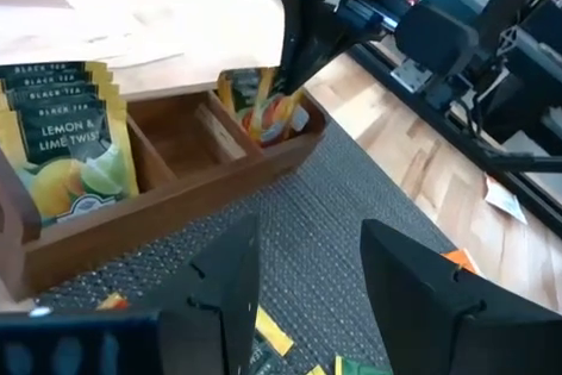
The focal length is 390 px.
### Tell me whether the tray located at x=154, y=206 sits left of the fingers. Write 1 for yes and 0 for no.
1

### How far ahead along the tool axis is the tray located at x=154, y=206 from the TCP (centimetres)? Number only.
9.2

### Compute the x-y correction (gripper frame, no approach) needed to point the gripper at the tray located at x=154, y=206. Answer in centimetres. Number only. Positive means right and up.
-7.9, -3.6

